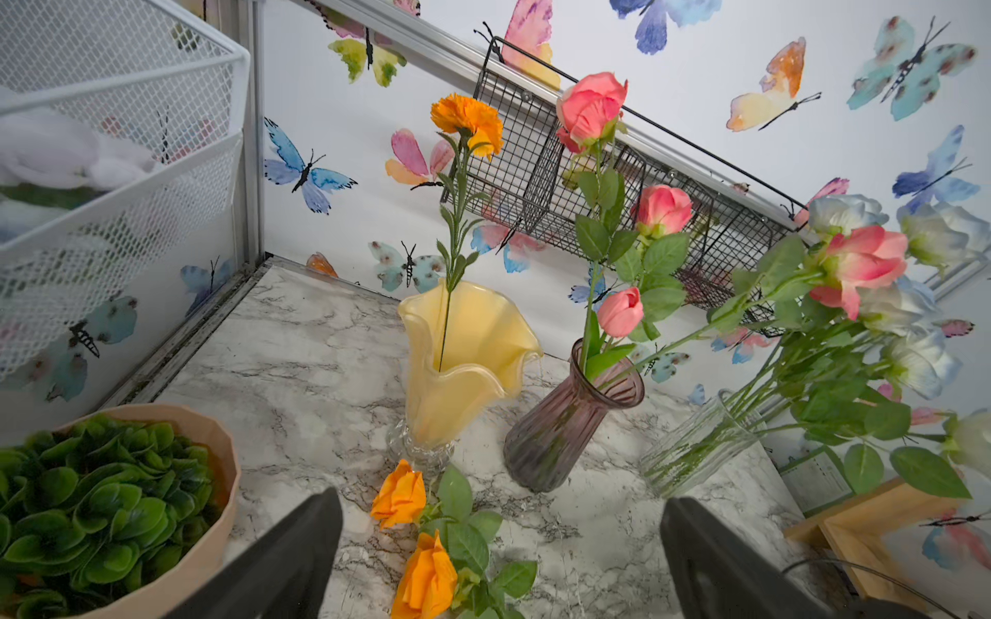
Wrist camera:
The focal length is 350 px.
Q1. What do the fingertips have to move, sideways, up/down and forward/back, to reach the potted succulent at 96,515?
A: left: 26 centimetres, down: 12 centimetres, forward: 8 centimetres
B: right: 26 centimetres, up: 12 centimetres, forward: 8 centimetres
C: left: 26 centimetres, up: 12 centimetres, forward: 8 centimetres
D: right: 26 centimetres, down: 12 centimetres, forward: 8 centimetres
A1. A

